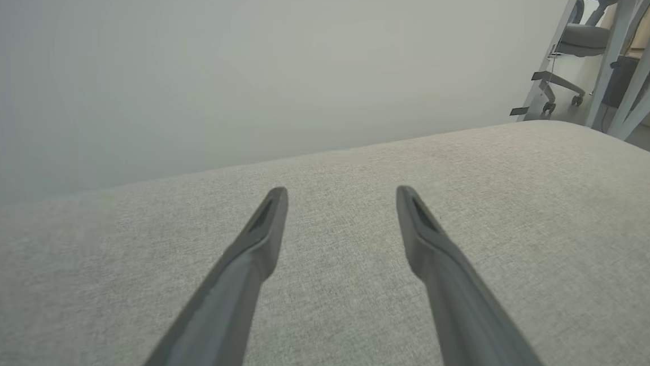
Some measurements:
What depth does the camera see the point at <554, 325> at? 154 mm
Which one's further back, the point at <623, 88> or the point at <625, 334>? the point at <623, 88>
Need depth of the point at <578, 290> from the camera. 173 mm
